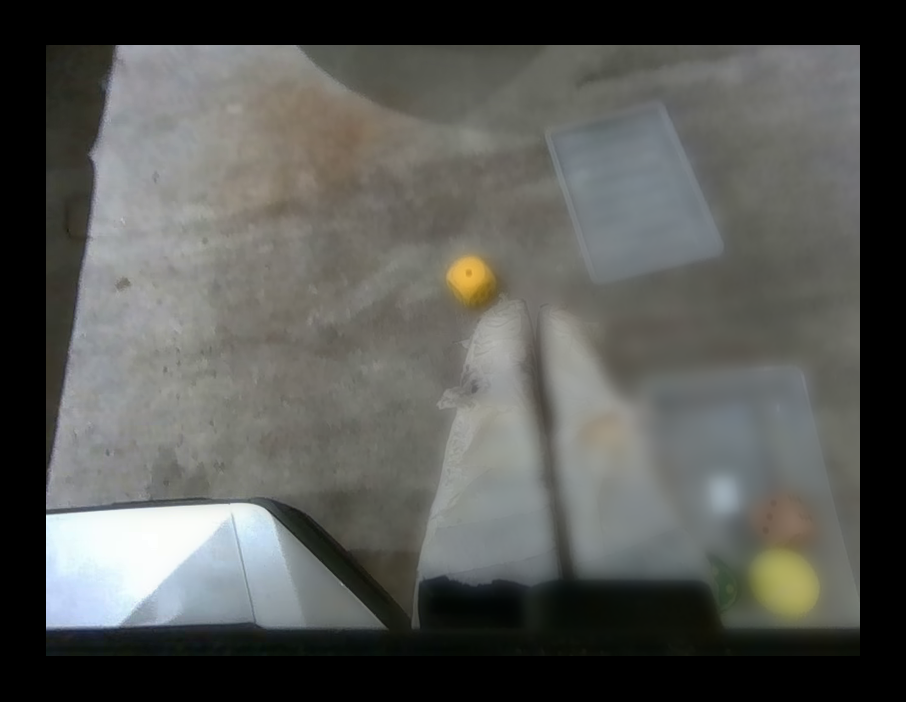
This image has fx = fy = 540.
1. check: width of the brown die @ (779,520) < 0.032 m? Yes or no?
No.
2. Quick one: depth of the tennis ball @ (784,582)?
0.555 m from the camera.
